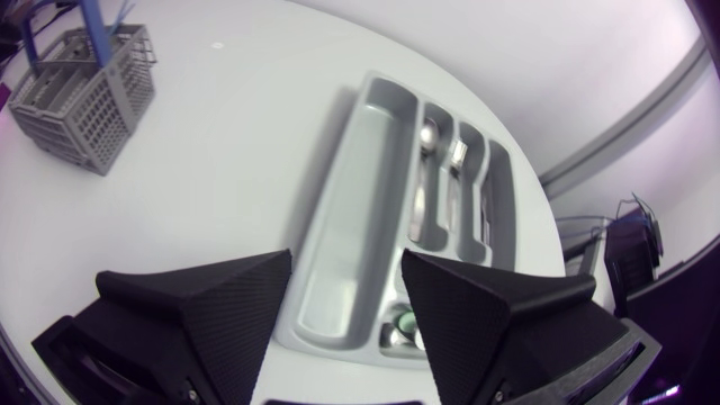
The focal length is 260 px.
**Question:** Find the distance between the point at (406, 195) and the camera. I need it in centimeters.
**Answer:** In camera coordinates, the point at (406, 195) has a depth of 26.8 centimeters.

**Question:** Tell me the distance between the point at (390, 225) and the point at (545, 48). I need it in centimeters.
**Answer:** The segment joining the point at (390, 225) and the point at (545, 48) has a length of 60.0 centimeters.

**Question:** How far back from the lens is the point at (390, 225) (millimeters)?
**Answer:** The point at (390, 225) lies at roughly 269 millimeters from the camera.

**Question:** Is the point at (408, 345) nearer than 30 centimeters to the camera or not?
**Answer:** Yes.

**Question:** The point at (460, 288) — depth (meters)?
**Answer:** From the viewpoint of this photo, the point at (460, 288) is 0.066 meters away.

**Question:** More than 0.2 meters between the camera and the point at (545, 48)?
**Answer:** Yes.

